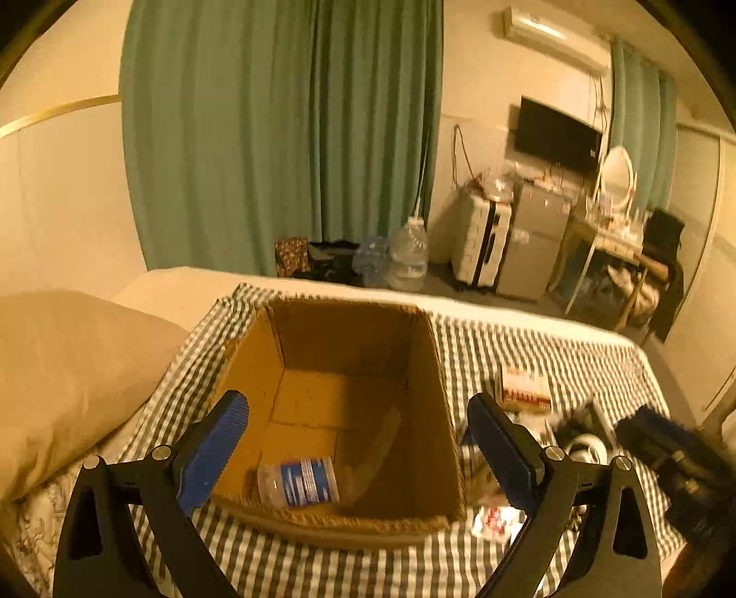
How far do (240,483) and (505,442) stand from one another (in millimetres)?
317

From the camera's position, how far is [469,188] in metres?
1.674

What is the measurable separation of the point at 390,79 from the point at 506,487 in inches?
86.82

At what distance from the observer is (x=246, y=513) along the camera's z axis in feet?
0.571

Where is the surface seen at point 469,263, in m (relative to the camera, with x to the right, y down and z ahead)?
(0.727, -0.328, 1.698)

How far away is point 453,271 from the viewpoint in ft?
6.247

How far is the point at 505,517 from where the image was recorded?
0.860 ft

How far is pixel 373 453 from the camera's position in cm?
34.9

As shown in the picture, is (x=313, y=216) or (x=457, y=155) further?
(x=313, y=216)

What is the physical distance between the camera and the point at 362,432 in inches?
14.74

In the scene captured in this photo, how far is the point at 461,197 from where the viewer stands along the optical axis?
5.833ft

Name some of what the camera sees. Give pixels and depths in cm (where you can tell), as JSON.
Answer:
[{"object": "clear floss-pick jar", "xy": [298, 481]}, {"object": "tan pillow", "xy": [69, 368]}, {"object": "open cardboard box", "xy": [428, 396], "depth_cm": 31.1}, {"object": "pale stick", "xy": [375, 449], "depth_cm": 35.5}, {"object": "red-and-cream medicine box", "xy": [525, 389], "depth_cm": 39.5}]

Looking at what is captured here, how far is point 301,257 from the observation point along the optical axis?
183.7cm

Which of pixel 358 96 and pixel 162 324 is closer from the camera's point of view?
pixel 162 324

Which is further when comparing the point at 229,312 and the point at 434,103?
the point at 434,103

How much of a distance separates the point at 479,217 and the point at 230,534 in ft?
5.788

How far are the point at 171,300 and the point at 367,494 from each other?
0.602 metres

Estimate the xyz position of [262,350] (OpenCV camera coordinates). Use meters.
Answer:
(-0.126, 0.048, 0.365)
